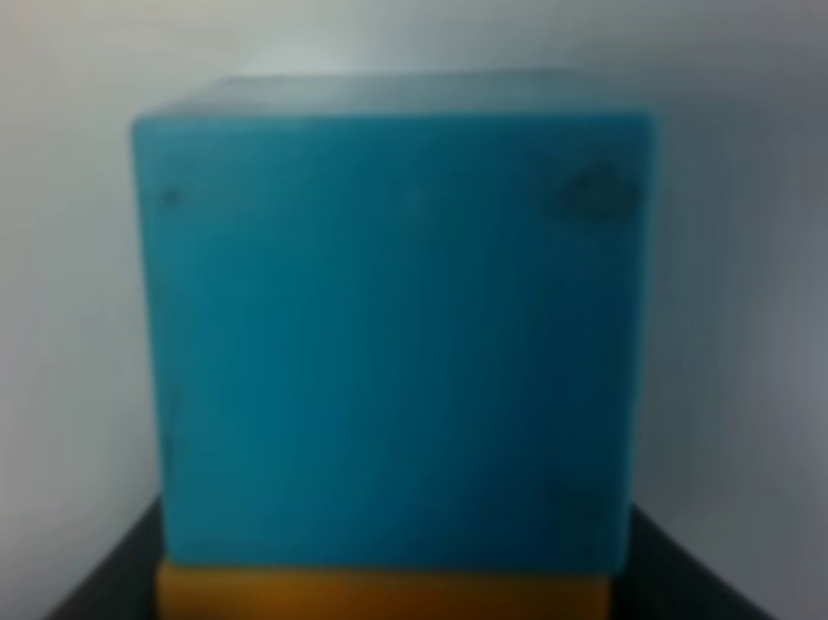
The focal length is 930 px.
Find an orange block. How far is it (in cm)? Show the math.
Pixel: (384, 608)
Opposite edges: (156, 602), (608, 602)
Span in pixels = 608 - 156 = 452 px
True span ~ 4.3 cm
Depth = focal length * true span / span in pixels = 930 * 4.3 / 452 = 8.8 cm
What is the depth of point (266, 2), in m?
0.12
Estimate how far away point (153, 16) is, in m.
0.12
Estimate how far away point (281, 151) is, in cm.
7.7
